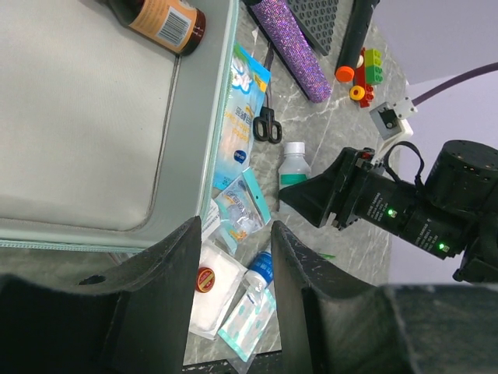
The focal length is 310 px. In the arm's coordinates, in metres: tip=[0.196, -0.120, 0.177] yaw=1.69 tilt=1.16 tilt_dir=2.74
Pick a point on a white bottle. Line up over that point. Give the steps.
White bottle: pixel (294, 171)
Where the gripper would land: (99, 213)
Offset right in the image ≈ 0.246 m
Offset up in the image ≈ 0.054 m
Image right, in the arm's axes = (cos(yaw), sin(yaw)) = (cos(1.69), sin(1.69)) = (-0.119, 0.993)
Image up, in the arm's axes = (-sin(yaw), cos(yaw)) = (-0.993, -0.119)
Move = offset right × image right + offset up × image up = 0.246 × (-0.119, 0.993) + 0.054 × (-0.993, -0.119) = (-0.083, 0.238) m
New position = tip + move = (0.196, -0.120) + (-0.083, 0.238) = (0.113, 0.118) m
Length of the move = √((-0.083)² + 0.238²) = 0.252 m
Lined up before moving (within 0.02 m)? 0.252 ≥ 0.02, so no
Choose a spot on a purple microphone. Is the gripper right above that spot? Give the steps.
Purple microphone: pixel (274, 15)
Where the gripper would land: (99, 213)
Offset right in the image ≈ 0.194 m
Offset up in the image ≈ 0.249 m
Image right, in the arm's axes = (cos(yaw), sin(yaw)) = (cos(1.69), sin(1.69)) = (-0.119, 0.993)
Image up, in the arm's axes = (-sin(yaw), cos(yaw)) = (-0.993, -0.119)
Move = offset right × image right + offset up × image up = 0.194 × (-0.119, 0.993) + 0.249 × (-0.993, -0.119) = (-0.270, 0.163) m
New position = tip + move = (0.196, -0.120) + (-0.270, 0.163) = (-0.074, 0.043) m
Length of the move = √((-0.270)² + 0.163²) = 0.315 m
Lined up (within 0.02 m)? 0.315 ≥ 0.02, so no
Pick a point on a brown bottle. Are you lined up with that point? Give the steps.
Brown bottle: pixel (175, 25)
Where the gripper would land: (99, 213)
Offset right in the image ≈ 0.042 m
Offset up in the image ≈ 0.167 m
Image right, in the arm's axes = (cos(yaw), sin(yaw)) = (cos(1.69), sin(1.69)) = (-0.119, 0.993)
Image up, in the arm's axes = (-sin(yaw), cos(yaw)) = (-0.993, -0.119)
Move = offset right × image right + offset up × image up = 0.042 × (-0.119, 0.993) + 0.167 × (-0.993, -0.119) = (-0.171, 0.022) m
New position = tip + move = (0.196, -0.120) + (-0.171, 0.022) = (0.025, -0.098) m
Length of the move = √((-0.171)² + 0.022²) = 0.172 m
Lined up (within 0.02 m)? 0.172 ≥ 0.02, so no
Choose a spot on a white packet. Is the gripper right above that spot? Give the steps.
White packet: pixel (210, 307)
Where the gripper would land: (99, 213)
Offset right in the image ≈ 0.113 m
Offset up in the image ≈ -0.103 m
Image right, in the arm's axes = (cos(yaw), sin(yaw)) = (cos(1.69), sin(1.69)) = (-0.119, 0.993)
Image up, in the arm's axes = (-sin(yaw), cos(yaw)) = (-0.993, -0.119)
Move = offset right × image right + offset up × image up = 0.113 × (-0.119, 0.993) + (-0.103) × (-0.993, -0.119) = (0.089, 0.124) m
New position = tip + move = (0.196, -0.120) + (0.089, 0.124) = (0.285, 0.004) m
Length of the move = √(0.089² + 0.124²) = 0.153 m
Lined up (within 0.02 m)? 0.153 ≥ 0.02, so no
